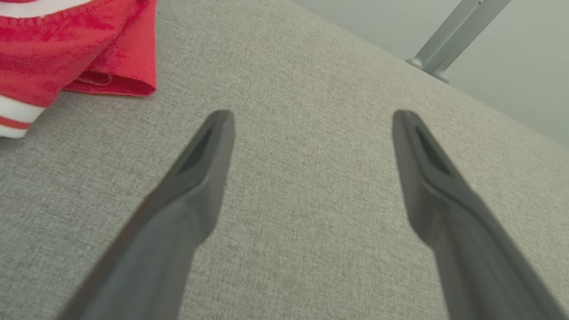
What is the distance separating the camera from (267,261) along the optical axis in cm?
21.1

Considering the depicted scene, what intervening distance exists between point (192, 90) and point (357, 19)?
56.5 centimetres

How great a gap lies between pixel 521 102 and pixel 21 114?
913mm

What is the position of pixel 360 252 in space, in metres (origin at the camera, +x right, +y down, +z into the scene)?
(0.045, 0.053, 0.238)

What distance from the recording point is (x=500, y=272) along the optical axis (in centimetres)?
6.6

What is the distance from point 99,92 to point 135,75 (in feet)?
0.07

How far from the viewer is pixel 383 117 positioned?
331 millimetres

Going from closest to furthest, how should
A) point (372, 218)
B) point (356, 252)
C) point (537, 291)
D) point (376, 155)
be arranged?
point (537, 291) → point (356, 252) → point (372, 218) → point (376, 155)

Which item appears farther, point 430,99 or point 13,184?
point 430,99

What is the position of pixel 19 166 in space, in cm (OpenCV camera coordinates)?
(-12.0, 0.3, 18.5)

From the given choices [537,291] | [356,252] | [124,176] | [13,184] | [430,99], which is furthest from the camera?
[430,99]

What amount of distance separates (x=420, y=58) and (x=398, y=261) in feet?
2.09

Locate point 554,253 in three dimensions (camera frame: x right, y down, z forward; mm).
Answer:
(218, 76, 320)

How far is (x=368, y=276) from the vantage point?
9.11 inches

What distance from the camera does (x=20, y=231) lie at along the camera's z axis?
172 mm

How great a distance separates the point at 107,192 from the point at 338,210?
5.08 inches

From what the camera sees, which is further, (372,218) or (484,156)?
(484,156)

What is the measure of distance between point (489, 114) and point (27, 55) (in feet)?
1.49

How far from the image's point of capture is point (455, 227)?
7.4cm

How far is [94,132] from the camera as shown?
20.9cm

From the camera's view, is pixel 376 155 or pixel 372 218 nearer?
pixel 372 218

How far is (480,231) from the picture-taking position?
0.07m

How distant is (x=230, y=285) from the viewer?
197mm
